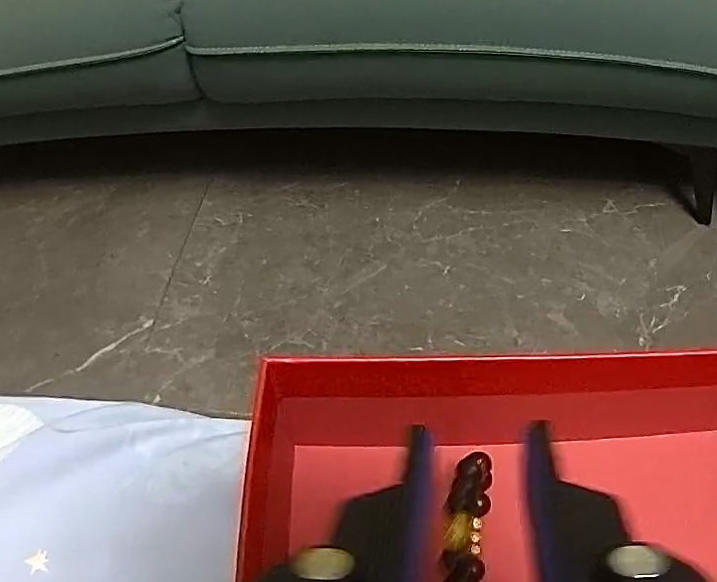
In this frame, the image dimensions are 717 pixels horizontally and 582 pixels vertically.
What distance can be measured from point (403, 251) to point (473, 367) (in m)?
0.649

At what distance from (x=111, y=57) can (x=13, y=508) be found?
569 mm

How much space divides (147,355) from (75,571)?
0.572 metres

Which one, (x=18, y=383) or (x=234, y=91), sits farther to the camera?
(x=18, y=383)

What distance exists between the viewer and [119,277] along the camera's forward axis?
81.7 centimetres

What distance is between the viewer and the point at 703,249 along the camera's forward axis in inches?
30.72

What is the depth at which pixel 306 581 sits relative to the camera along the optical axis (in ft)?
0.250

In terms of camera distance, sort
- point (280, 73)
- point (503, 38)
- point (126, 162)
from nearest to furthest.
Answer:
point (503, 38) < point (280, 73) < point (126, 162)

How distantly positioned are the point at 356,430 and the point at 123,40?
1.946 ft

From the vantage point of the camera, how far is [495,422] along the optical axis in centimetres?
18.8

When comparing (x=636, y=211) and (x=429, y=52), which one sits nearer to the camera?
(x=429, y=52)

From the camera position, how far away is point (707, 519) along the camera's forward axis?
0.172m

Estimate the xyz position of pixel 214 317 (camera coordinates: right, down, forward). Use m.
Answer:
(-0.181, 0.033, 0.759)

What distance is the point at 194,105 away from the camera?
705 millimetres

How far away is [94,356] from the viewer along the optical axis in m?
0.730

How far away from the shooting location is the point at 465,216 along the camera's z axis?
850mm

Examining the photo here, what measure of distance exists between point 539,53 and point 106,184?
28.15 inches

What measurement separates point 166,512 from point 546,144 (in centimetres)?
90.4

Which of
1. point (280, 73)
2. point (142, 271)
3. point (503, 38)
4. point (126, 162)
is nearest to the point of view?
point (503, 38)

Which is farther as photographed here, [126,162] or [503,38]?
[126,162]

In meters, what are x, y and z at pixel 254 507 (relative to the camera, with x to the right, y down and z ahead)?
(-0.028, 0.054, 0.147)

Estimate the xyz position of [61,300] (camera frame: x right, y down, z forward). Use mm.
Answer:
(-419, 13, 793)

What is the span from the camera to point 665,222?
82.3cm
